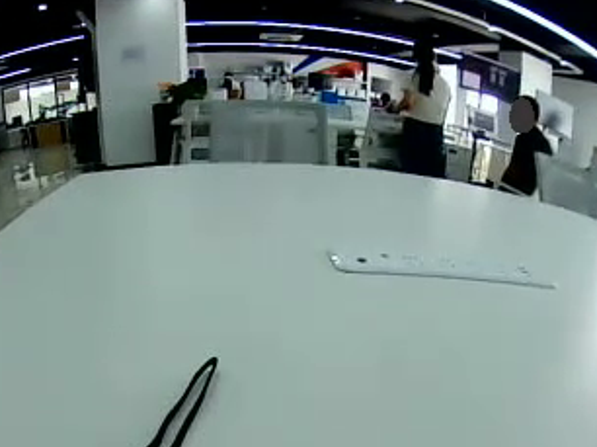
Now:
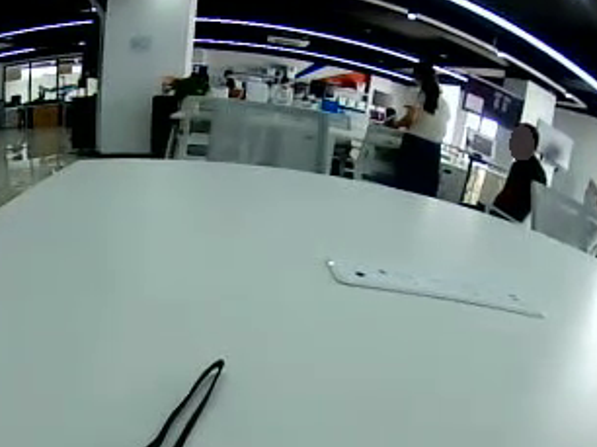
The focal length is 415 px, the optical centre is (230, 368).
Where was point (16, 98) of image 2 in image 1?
[17, 119]
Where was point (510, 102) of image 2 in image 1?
[506, 75]
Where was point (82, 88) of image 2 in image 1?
[82, 103]
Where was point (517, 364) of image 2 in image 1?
[530, 338]
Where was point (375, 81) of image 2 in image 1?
[372, 67]
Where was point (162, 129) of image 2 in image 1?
[165, 136]
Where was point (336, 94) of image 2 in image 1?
[335, 85]
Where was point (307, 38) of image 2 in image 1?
[299, 31]
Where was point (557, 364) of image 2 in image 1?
[571, 335]
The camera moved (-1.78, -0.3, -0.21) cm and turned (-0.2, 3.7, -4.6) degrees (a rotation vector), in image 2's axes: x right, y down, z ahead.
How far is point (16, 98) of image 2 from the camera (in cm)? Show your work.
Match in image 1: (17, 119)
Lens distortion: too large to triangulate
Estimated depth ≈ 473.2 cm
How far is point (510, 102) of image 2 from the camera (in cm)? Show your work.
Match in image 1: (506, 75)
Lens distortion: too large to triangulate
Estimated depth ≈ 249.7 cm
